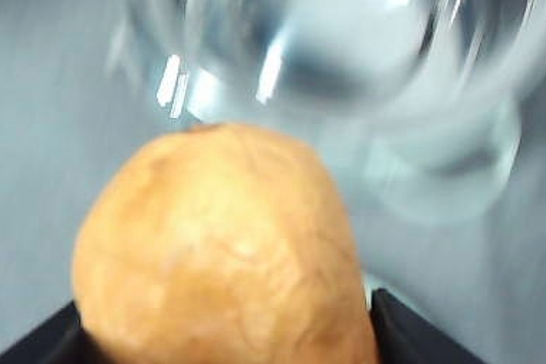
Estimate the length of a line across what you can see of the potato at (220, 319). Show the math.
Real size: about 4.6 cm
Edges: (84, 330), (367, 309)
Apparent size = sqrt((367 - 84)^2 + (330 - 309)^2) = 284 px
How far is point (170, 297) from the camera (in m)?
0.097
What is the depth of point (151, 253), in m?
0.099
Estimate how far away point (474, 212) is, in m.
0.427
